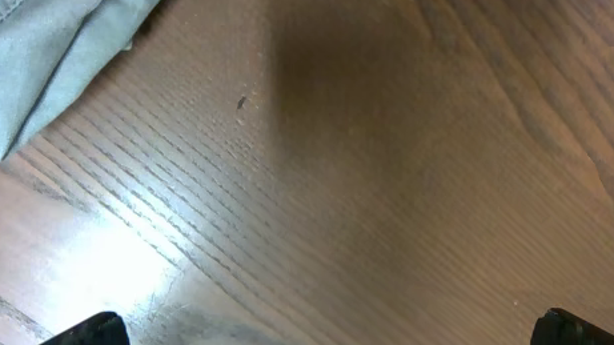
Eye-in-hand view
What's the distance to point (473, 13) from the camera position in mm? Approximately 233mm
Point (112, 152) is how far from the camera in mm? Approximately 226mm
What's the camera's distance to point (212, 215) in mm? Approximately 236mm
